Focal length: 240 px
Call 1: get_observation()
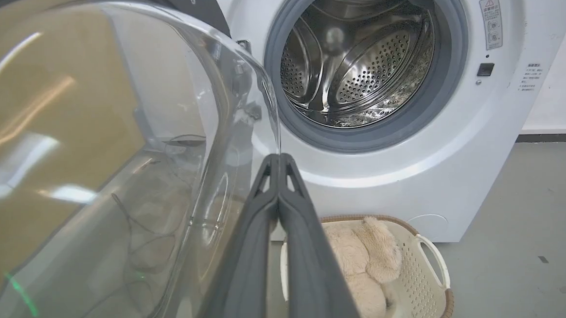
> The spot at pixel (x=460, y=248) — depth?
64 cm
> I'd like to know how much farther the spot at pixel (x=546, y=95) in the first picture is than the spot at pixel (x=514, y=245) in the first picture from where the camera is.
23 cm
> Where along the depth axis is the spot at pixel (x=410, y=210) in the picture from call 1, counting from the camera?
56 cm
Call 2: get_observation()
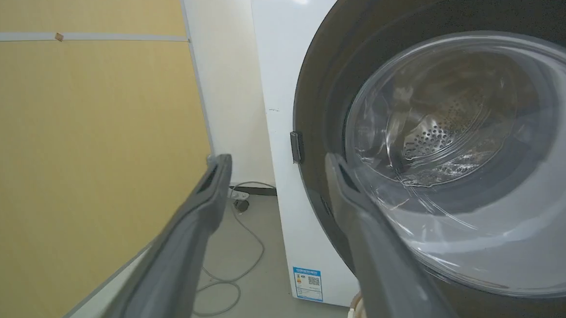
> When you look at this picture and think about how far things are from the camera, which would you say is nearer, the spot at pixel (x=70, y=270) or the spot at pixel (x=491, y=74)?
The spot at pixel (x=491, y=74)
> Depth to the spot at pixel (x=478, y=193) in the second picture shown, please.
42 cm
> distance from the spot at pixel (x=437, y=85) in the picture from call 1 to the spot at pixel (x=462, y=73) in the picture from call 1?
4 cm
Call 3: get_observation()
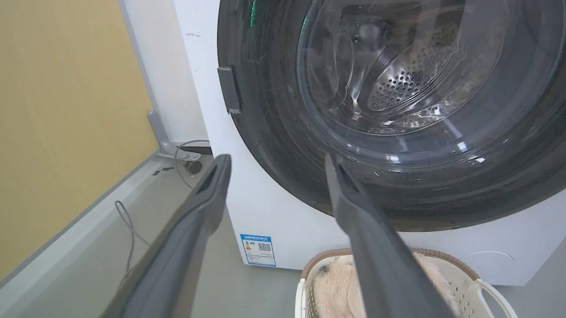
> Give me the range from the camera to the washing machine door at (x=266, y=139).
35 cm
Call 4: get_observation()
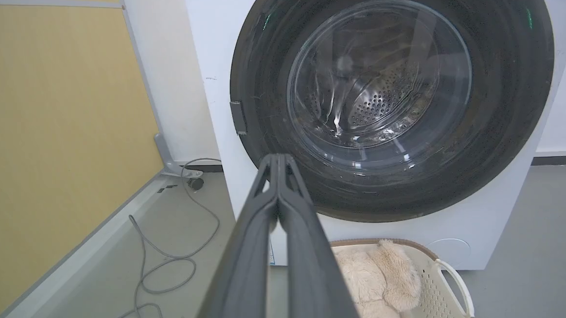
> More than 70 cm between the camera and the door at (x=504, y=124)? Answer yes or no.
No
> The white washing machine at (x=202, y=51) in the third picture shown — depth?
32 cm
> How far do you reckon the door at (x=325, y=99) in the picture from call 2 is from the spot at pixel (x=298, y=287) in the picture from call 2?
49 cm
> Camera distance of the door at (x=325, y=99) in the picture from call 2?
39 cm
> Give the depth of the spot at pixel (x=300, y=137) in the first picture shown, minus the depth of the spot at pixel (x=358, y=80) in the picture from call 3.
14 cm
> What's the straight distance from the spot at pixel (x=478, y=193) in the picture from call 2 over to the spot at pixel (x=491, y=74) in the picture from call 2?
21 cm
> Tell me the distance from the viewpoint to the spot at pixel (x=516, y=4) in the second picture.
27 cm
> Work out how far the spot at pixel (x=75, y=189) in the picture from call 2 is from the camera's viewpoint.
65 cm
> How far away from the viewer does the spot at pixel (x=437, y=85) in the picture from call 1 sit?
41 cm
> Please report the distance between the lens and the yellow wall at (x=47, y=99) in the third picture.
62 cm
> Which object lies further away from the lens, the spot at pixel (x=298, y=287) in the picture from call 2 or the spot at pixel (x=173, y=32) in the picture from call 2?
The spot at pixel (x=173, y=32) in the picture from call 2
